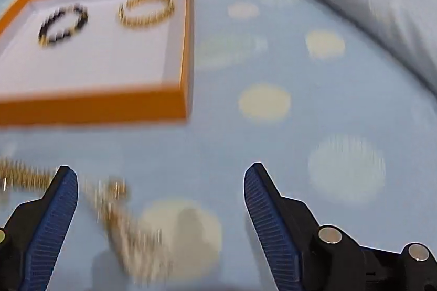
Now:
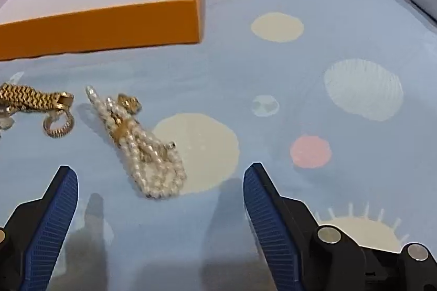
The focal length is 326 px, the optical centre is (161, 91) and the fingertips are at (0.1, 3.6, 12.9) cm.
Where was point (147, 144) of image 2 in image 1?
[135, 234]
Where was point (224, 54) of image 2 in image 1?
[212, 135]
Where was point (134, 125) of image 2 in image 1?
[123, 213]
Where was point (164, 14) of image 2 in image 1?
[152, 91]
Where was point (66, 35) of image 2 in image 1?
[57, 108]
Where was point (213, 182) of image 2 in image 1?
[197, 270]
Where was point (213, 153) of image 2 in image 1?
[197, 240]
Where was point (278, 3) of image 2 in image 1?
[266, 73]
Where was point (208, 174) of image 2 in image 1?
[192, 262]
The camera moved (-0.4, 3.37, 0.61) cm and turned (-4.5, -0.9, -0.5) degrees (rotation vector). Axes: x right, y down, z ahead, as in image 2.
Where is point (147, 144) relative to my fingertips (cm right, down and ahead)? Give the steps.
Same point in image 1: (135, 234)
Lens distortion: too large to triangulate
Depth by eye ≈ 14.5 cm
Right of the camera = (x - centre x) * depth / focal length = (147 - 161) * 14.5 / 326 = -0.6 cm
Down from the camera = (y - centre y) * depth / focal length = (144 - 91) * 14.5 / 326 = 2.4 cm
From the fingertips = (right, down, depth) - fingertips = (-0.6, 2.4, 14.5) - (0.1, 3.6, 12.9) = (-0.7, -1.2, 1.6) cm
Would the fingertips close on that exact spot? no
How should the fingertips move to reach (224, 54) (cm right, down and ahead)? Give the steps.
Same point in image 1: (212, 135)
Lens distortion: small
With the camera's turn undone = (212, 135) rotated by (4.5, 0.9, 0.5) degrees = (217, 110)
Shift in y = 110 - 54 = 56 px
Pixels from centre = 110 - 91 = 19 px
Depth = (focal length * move down - pixels from centre * move ahead) / shift = (326 * 3.37 - 19 * 0.61) / 56 = (1098.62 - 11.59) / 56 = 1087.03 / 56 = 19.4 cm
Right of the camera = (x - centre x) * depth / focal length = (224 - 161) * 19.4 / 326 = 3.7 cm
Down from the camera = (y - centre y) * depth / focal length = (54 - 91) * 19.4 / 326 = -2.2 cm
From the fingertips = (right, down, depth) - fingertips = (3.7, -2.2, 19.4) - (0.1, 3.6, 12.9) = (3.6, -5.8, 6.5) cm
Would the fingertips close on that exact spot? no
